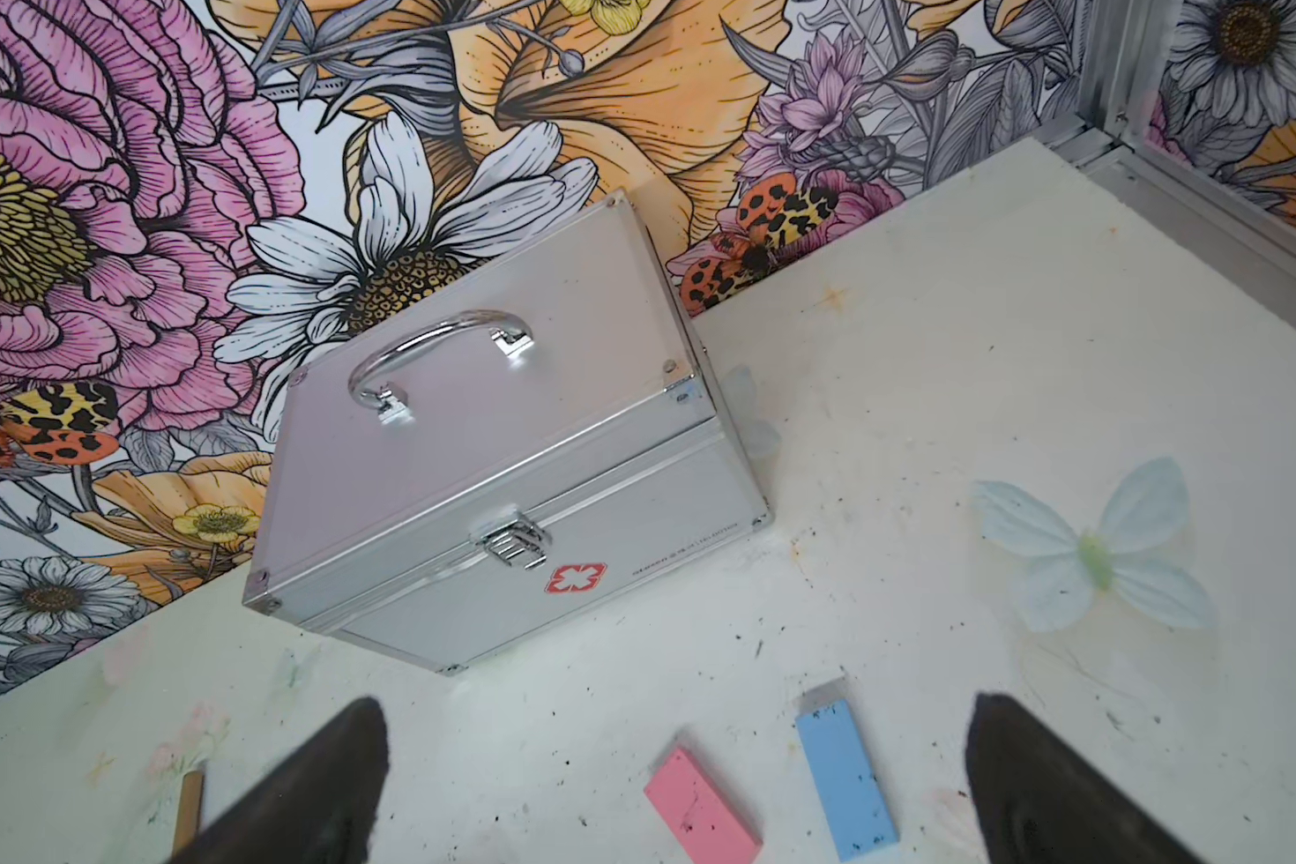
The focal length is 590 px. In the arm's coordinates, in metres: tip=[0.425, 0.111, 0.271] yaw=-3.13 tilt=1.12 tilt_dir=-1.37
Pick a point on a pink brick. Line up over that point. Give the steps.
Pink brick: pixel (702, 816)
Spot straight below the gripper: (861, 805)
Gap right in the image ≈ -0.081 m
Gap up in the image ≈ -0.002 m
Image right, in the arm's axes = (cos(yaw), sin(yaw)) = (cos(-3.13), sin(-3.13)) = (-1.000, -0.012)
Image up, in the arm's axes = (-sin(yaw), cos(yaw)) = (0.012, -1.000)
Move = gap right × image right + gap up × image up = -0.081 × (-1.000, -0.012) + (-0.002) × (0.012, -1.000) = (0.081, 0.003) m
Target = tip + move = (0.425, 0.111) + (0.081, 0.003) = (0.506, 0.114) m
Distance to move = √(0.081² + 0.003²) = 0.081 m
Lined up already (within 0.02 m)? 0.081 ≥ 0.02, so no
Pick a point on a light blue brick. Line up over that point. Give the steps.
Light blue brick: pixel (847, 777)
Spot straight below the gripper: (861, 805)
Gap right in the image ≈ -0.005 m
Gap up in the image ≈ 0.011 m
Image right, in the arm's axes = (cos(yaw), sin(yaw)) = (cos(-3.13), sin(-3.13)) = (-1.000, -0.012)
Image up, in the arm's axes = (-sin(yaw), cos(yaw)) = (0.012, -1.000)
Move = gap right × image right + gap up × image up = -0.005 × (-1.000, -0.012) + 0.011 × (0.012, -1.000) = (0.005, -0.011) m
Target = tip + move = (0.425, 0.111) + (0.005, -0.011) = (0.430, 0.100) m
Distance to move = √(0.005² + (-0.011)²) = 0.012 m
Lined up already (within 0.02 m)? 0.012 < 0.02, so yes
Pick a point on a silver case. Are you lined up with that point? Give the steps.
Silver case: pixel (508, 455)
Spot straight below the gripper: (861, 805)
Gap right in the image ≈ -0.125 m
Gap up in the image ≈ 0.128 m
Image right, in the arm's axes = (cos(yaw), sin(yaw)) = (cos(-3.13), sin(-3.13)) = (-1.000, -0.012)
Image up, in the arm's axes = (-sin(yaw), cos(yaw)) = (0.012, -1.000)
Move = gap right × image right + gap up × image up = -0.125 × (-1.000, -0.012) + 0.128 × (0.012, -1.000) = (0.127, -0.127) m
Target = tip + move = (0.425, 0.111) + (0.127, -0.127) = (0.552, -0.016) m
Distance to move = √(0.127² + (-0.127)²) = 0.180 m
Lined up (within 0.02 m)? 0.180 ≥ 0.02, so no
